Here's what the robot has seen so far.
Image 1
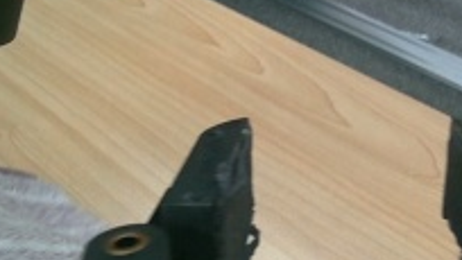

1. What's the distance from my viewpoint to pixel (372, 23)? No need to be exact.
1.26 meters
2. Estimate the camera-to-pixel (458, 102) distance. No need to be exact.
1.08 meters
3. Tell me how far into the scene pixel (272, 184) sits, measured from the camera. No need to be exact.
0.33 meters
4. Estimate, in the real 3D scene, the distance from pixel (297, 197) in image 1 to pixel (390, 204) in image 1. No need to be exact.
0.06 meters
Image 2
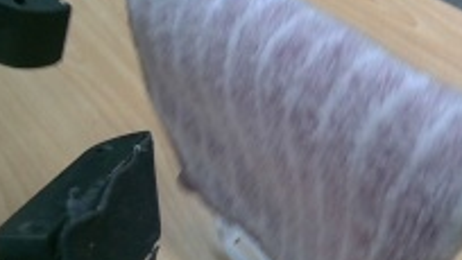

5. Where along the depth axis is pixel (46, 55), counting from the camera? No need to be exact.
0.14 meters
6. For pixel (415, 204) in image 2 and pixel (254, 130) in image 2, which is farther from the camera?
pixel (254, 130) in image 2
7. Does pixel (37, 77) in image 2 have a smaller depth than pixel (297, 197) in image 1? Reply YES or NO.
NO
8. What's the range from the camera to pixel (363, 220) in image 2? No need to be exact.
0.13 meters
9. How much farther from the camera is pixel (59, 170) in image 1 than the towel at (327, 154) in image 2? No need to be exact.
0.24 meters
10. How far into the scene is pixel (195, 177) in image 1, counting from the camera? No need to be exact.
0.08 meters
